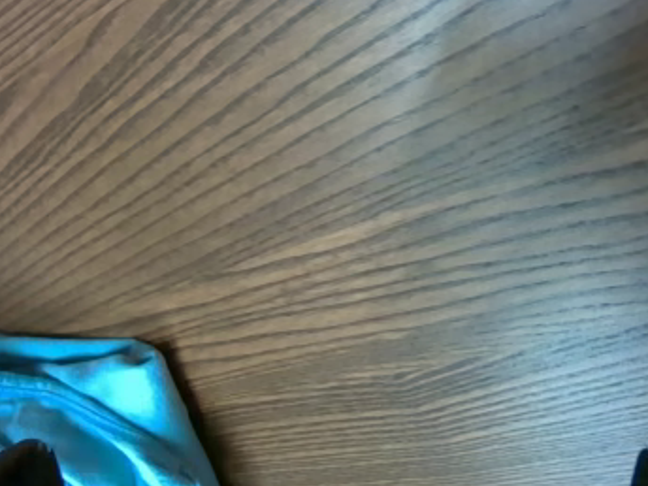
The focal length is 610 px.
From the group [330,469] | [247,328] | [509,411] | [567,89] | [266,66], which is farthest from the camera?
[330,469]

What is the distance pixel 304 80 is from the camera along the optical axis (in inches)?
9.23

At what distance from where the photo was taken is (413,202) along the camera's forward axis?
9.37 inches

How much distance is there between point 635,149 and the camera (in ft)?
0.654

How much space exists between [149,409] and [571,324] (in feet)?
0.684

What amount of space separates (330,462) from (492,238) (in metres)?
0.157

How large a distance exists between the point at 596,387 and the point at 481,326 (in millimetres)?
51

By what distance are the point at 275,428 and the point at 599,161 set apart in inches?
8.25

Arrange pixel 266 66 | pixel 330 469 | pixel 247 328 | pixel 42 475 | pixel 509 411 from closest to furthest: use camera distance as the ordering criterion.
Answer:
pixel 42 475
pixel 266 66
pixel 509 411
pixel 247 328
pixel 330 469

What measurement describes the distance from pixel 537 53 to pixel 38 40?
8.37 inches

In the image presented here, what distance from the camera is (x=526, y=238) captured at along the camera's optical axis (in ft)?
0.742

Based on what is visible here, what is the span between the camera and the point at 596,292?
0.738ft

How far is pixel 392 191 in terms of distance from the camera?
9.44 inches

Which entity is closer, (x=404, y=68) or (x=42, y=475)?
(x=42, y=475)

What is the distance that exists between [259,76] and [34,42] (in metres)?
0.111

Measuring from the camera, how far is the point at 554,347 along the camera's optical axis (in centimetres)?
24.1

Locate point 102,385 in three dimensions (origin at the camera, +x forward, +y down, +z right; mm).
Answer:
(317, 73, -114)

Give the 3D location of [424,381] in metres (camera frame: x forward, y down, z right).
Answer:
(0.272, 0.062, 0.045)

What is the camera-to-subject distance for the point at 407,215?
241mm

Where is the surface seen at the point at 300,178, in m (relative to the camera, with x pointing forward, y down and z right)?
(0.253, -0.027, -0.009)

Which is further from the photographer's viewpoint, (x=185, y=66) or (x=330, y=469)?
(x=330, y=469)

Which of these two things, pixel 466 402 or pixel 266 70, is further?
pixel 466 402

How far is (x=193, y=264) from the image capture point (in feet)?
0.971
